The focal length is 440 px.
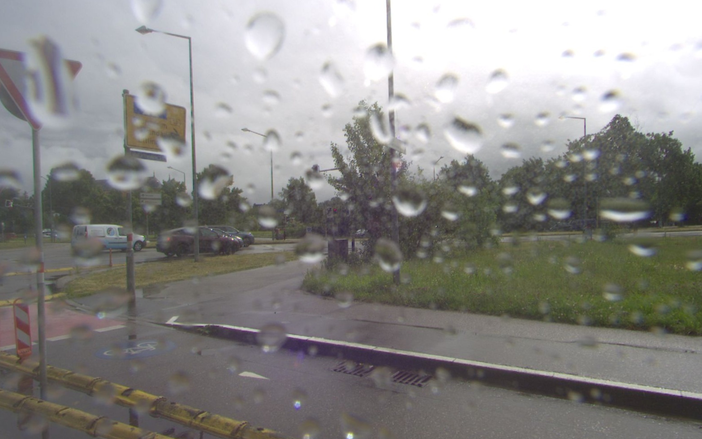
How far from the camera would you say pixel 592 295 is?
7.13 meters

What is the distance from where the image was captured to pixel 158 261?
18.2m

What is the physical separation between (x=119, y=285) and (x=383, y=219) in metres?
8.45

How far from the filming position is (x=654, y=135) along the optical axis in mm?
36860

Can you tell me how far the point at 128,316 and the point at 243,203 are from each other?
57.9 metres

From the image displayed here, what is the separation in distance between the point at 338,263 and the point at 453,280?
4873 mm

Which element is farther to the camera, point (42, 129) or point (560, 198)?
point (560, 198)

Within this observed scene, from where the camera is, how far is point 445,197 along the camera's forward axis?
711 inches

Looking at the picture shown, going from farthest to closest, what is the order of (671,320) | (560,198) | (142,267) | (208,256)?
1. (560,198)
2. (208,256)
3. (142,267)
4. (671,320)

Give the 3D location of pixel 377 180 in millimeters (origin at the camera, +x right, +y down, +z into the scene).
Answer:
(977, -1343, 16000)

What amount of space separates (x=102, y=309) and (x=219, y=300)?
2.28m

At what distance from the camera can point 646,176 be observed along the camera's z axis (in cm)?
3505

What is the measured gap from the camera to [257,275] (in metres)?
14.4

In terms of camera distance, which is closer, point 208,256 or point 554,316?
point 554,316

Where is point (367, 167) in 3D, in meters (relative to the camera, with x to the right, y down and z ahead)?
(0.60, -1.87, 16.48)

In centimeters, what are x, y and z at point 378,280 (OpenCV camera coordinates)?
(58, 124, 935)

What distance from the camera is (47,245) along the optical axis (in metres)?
37.4

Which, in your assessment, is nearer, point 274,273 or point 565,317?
point 565,317

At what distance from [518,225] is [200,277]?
64.2m

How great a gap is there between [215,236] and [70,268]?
844 centimetres

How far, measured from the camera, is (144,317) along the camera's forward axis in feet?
26.0

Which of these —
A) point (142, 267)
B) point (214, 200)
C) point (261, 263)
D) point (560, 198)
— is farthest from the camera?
point (560, 198)

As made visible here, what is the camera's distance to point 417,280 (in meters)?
9.54
